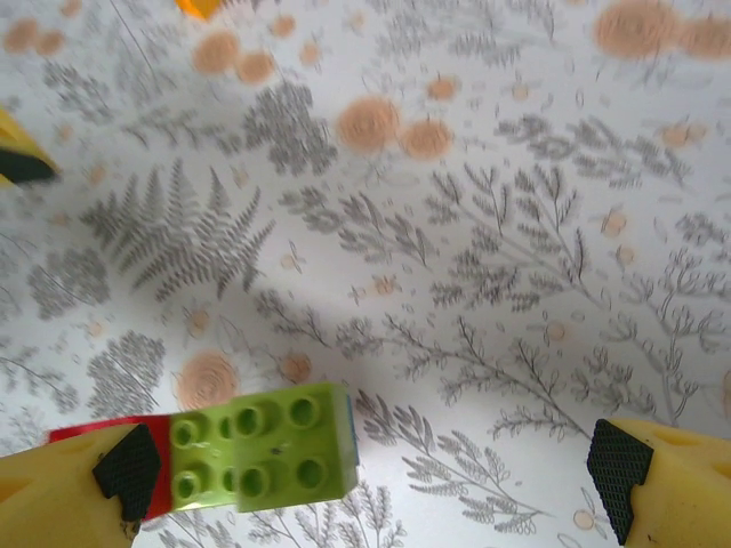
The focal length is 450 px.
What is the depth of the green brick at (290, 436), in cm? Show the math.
Real size ~ 3.0 cm
Opposite edges: (284, 391), (300, 504)
Size in the image = sqrt((300 - 284)**2 + (504 - 391)**2) = 114 px
Distance from the camera = focal length * real size / size in the image = 450 * 3.0 / 114 = 11.8 cm
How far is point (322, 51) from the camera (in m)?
0.32
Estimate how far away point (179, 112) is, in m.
0.34
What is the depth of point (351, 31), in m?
0.32
